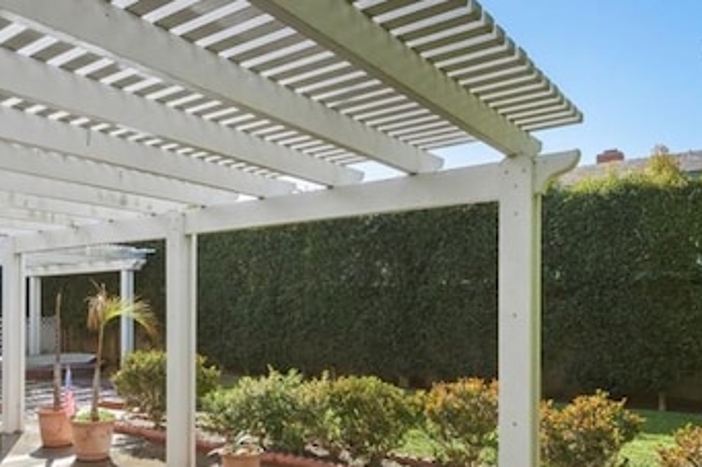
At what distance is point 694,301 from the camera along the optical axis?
36.6 feet

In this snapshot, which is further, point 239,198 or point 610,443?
point 239,198

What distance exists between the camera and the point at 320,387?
791 cm

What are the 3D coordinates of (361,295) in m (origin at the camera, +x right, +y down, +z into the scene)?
(0.17, 1.40, 13.73)

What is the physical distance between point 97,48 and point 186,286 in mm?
4711

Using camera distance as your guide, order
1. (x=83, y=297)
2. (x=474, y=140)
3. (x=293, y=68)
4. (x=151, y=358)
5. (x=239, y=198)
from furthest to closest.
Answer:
1. (x=83, y=297)
2. (x=151, y=358)
3. (x=239, y=198)
4. (x=474, y=140)
5. (x=293, y=68)

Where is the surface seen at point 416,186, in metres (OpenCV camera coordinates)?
(0.57, -0.41, 5.87)

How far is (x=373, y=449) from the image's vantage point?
7.49 metres

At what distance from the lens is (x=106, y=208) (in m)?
7.66

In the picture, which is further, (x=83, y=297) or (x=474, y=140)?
(x=83, y=297)

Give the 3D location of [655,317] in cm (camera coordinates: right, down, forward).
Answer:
(518, 153, 1140)

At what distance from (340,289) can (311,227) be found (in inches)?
64.4

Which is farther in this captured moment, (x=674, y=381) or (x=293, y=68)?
(x=674, y=381)

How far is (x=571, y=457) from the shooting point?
5967mm

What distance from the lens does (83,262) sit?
580 inches

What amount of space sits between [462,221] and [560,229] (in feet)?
6.02

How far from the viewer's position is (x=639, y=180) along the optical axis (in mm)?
12000

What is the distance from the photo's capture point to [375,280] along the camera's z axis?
13659 mm

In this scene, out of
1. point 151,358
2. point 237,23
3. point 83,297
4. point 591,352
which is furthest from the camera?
point 83,297

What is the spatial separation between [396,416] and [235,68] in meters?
4.89

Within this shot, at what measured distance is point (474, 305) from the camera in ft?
41.4

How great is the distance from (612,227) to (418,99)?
29.2 feet

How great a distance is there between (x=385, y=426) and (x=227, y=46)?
5142 millimetres
